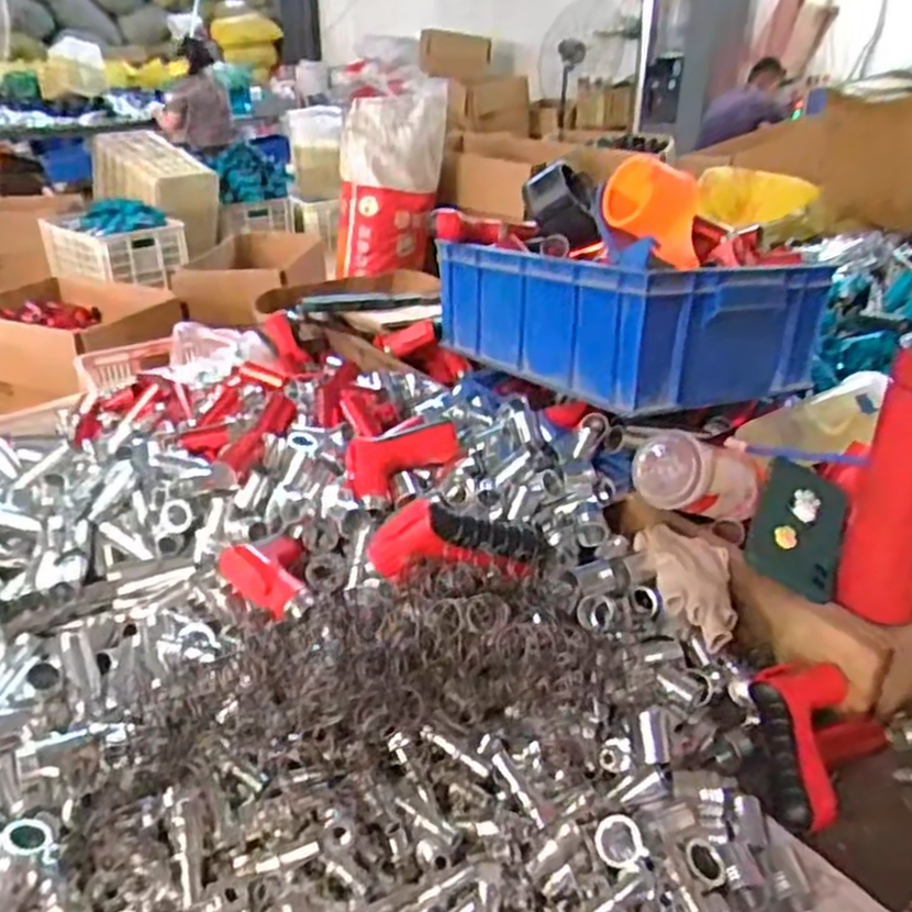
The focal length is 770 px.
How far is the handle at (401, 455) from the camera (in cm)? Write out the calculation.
Opposite edges: (346, 472), (460, 452)
True size ≈ 11.5 cm
Size in pixels = √((460 - 346)² + (472 - 452)²) = 116 px
Distance = focal length × true size / size in pixels = 770 × 11.5 / 116 = 76.3 cm
